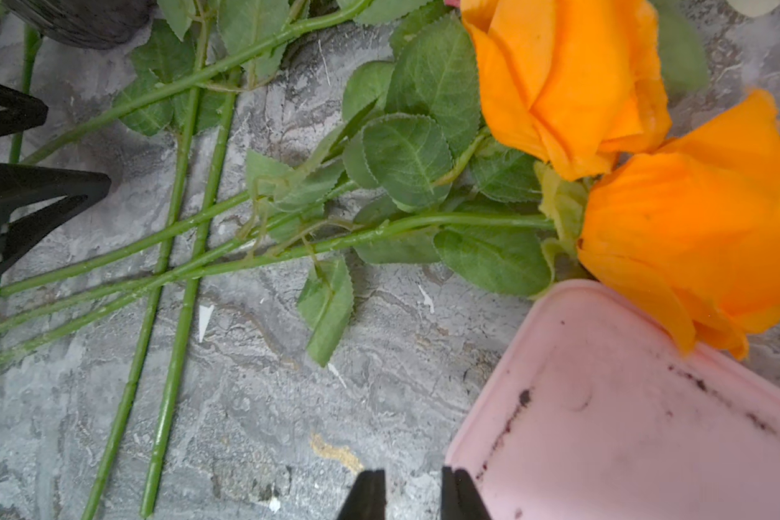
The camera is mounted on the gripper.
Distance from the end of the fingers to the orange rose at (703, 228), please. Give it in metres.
The orange rose at (703, 228) is located 0.093 metres from the end effector's fingertips.
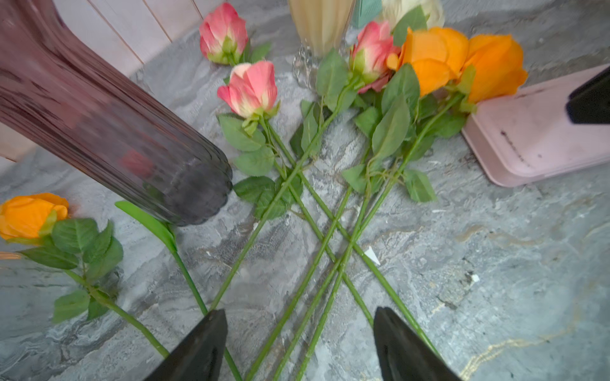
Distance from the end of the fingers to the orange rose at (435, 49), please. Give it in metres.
The orange rose at (435, 49) is located 0.251 metres from the end effector's fingertips.
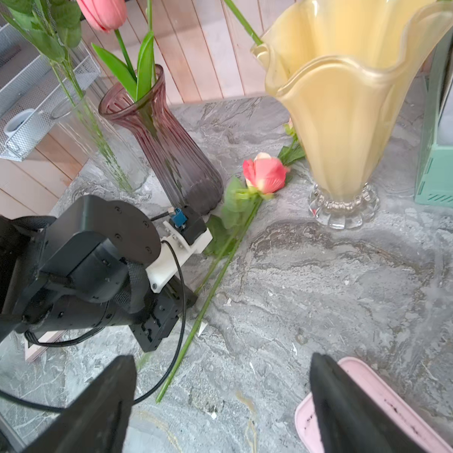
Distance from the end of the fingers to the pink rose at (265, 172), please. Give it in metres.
The pink rose at (265, 172) is located 0.318 metres from the end effector's fingertips.
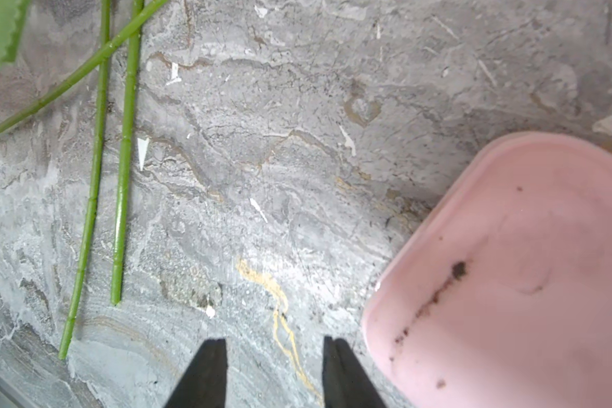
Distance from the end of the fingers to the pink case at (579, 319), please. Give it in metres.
The pink case at (579, 319) is located 0.079 metres from the end effector's fingertips.
